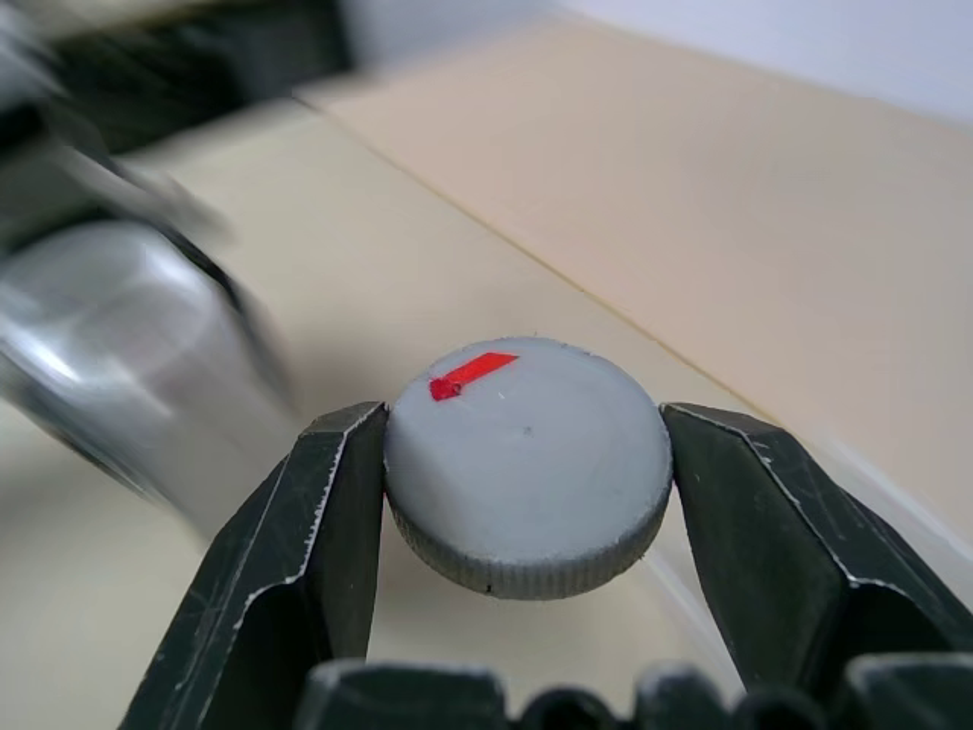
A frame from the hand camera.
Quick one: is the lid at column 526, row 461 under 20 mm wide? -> No.
